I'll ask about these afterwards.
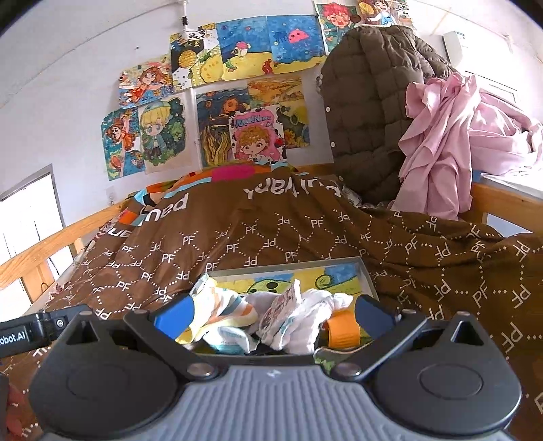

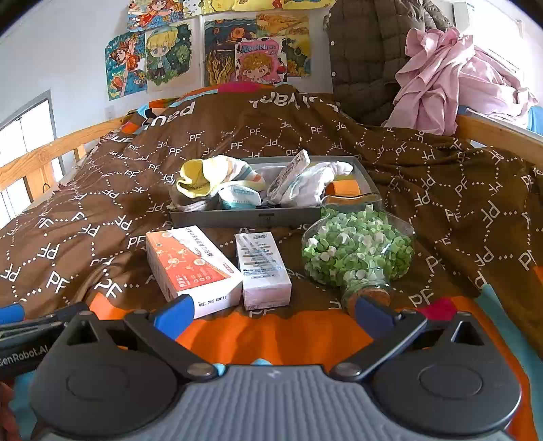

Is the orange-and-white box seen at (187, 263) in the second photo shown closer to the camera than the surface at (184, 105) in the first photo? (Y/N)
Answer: Y
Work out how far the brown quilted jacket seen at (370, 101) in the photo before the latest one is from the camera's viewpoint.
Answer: 0.686 m
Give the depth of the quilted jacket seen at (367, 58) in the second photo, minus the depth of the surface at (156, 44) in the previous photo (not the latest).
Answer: -0.238 m
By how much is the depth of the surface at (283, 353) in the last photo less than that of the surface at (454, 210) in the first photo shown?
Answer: 0.183 m
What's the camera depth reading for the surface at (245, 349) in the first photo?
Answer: 0.317 m
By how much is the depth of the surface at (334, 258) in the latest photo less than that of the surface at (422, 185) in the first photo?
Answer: 0.191 m
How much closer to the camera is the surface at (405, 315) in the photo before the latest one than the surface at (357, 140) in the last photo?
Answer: 0.515 m
